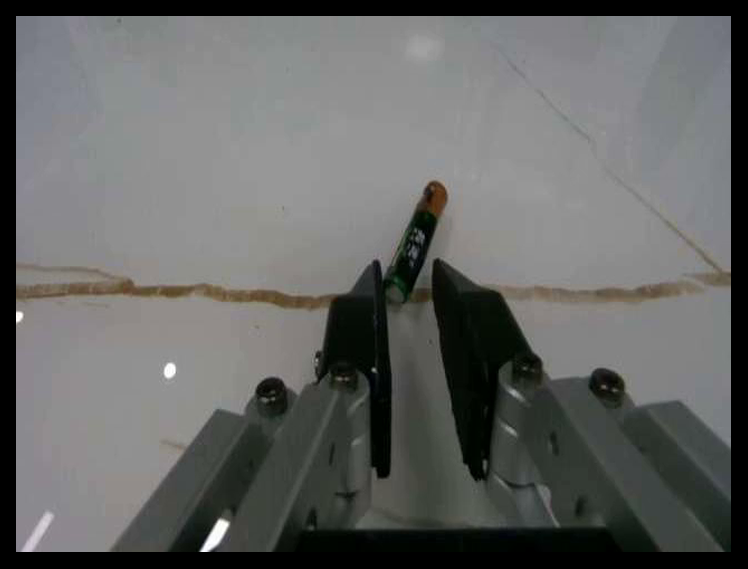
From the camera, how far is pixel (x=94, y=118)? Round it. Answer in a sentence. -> The camera is 18 cm from pixel (x=94, y=118).
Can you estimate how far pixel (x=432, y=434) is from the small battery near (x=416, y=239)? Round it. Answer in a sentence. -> It's about 5 cm.
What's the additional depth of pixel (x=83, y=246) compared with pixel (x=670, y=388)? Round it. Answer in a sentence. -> I'd say 3 cm.
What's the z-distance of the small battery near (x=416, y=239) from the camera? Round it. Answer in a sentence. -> Its depth is about 13 cm.
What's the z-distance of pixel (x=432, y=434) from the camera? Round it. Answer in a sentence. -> I'd estimate 11 cm.
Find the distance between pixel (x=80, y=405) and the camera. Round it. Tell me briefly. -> Somewhere near 11 cm.
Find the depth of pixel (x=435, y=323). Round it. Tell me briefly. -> About 12 cm from the camera.
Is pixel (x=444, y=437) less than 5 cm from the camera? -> No.
